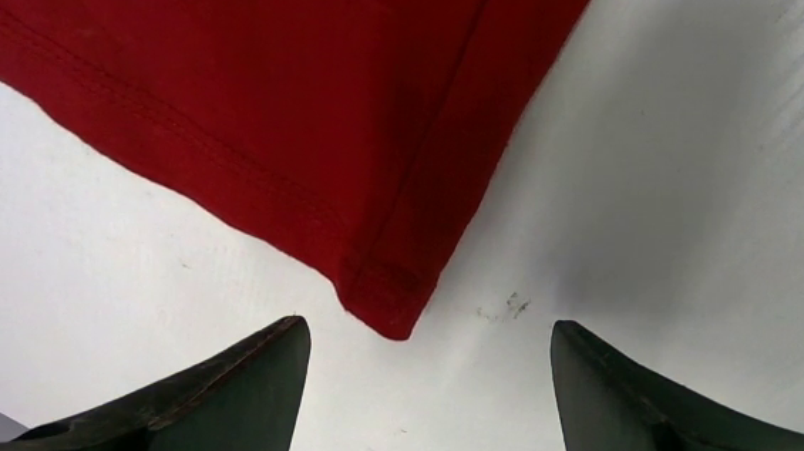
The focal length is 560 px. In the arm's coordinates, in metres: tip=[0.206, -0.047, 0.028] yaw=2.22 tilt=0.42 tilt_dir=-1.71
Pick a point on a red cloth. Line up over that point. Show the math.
Red cloth: pixel (323, 76)
Spot straight below the gripper: (449, 292)
Offset right in the picture: about -0.030 m
Offset up in the picture: about 0.062 m
Picture right, in the arm's axes = (cos(yaw), sin(yaw)) = (cos(2.22), sin(2.22)) = (-0.605, 0.797)
Picture up, in the arm's axes = (-sin(yaw), cos(yaw)) = (-0.797, -0.605)
Move = offset right * picture right + offset up * picture up = -0.030 * (-0.605, 0.797) + 0.062 * (-0.797, -0.605) = (-0.031, -0.061) m
Goal = tip + move = (0.206, -0.047) + (-0.031, -0.061) = (0.175, -0.108) m
Length of the move = sqrt((-0.031)^2 + (-0.061)^2) = 0.068 m
Lined up before the move (within 0.02 m)? 0.068 >= 0.02, so no
